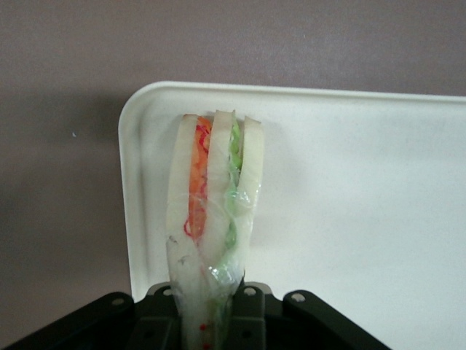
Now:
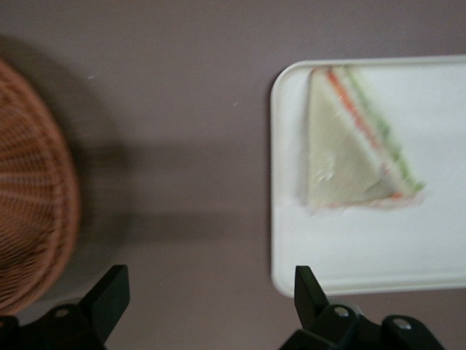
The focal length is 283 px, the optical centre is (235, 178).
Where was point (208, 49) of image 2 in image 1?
[18, 49]
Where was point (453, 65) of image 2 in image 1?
[397, 104]
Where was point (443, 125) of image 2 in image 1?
[378, 184]
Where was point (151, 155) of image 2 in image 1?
out of view
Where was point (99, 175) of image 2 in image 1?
out of view
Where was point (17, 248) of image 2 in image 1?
out of view
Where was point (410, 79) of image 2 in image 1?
[335, 118]
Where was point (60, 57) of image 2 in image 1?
out of view
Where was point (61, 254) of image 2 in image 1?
out of view
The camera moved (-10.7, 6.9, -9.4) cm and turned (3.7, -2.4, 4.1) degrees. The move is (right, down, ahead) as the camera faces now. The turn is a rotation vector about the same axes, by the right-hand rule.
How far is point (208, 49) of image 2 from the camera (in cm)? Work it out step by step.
Same point in image 1: (18, 49)
Lens distortion: small
Without the rotation = (18, 49) rotated by (-3.7, 2.4, -4.1) degrees = (34, 88)
Parallax in x = 34 - 208 = -174 px
Pixels from centre = 34 - 235 = -201 px
Depth = (focal length × move right - pixels from centre × move ahead) / parallax = (283 × (-10.7) - (-201) × (-9.4)) / (-174) = (-3028.1 - 1889.4) / (-174) = -4917.5 / (-174) = 28.3 cm
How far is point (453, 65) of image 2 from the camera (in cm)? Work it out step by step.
Same point in image 1: (397, 104)
Lens distortion: small
Without the rotation = (397, 104) rotated by (-3.7, 2.4, -4.1) degrees = (405, 110)
Parallax in x = 405 - 453 = -48 px
Pixels from centre = 405 - 235 = 170 px
Depth = (focal length × move right - pixels from centre × move ahead) / parallax = (283 × (-10.7) - 170 × (-9.4)) / (-48) = (-3028.1 - (-1598)) / (-48) = -1430.1 / (-48) = 29.8 cm
